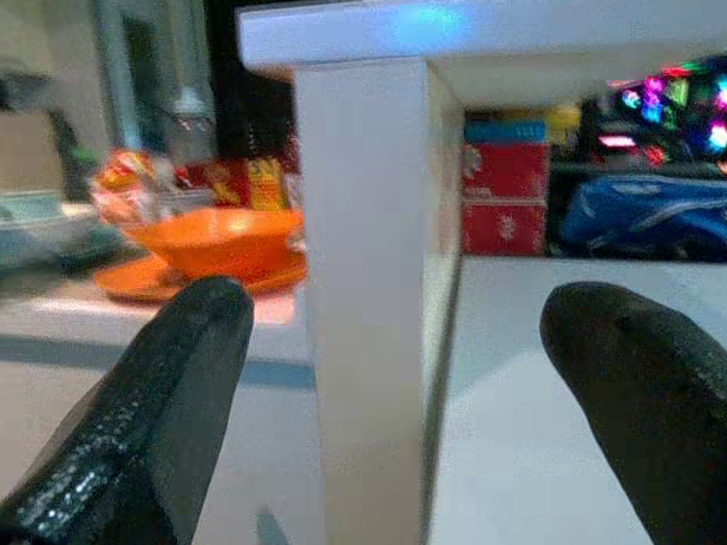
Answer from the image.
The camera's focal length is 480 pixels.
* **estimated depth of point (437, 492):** 298mm
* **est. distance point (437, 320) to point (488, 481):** 163mm
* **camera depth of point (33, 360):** 489mm
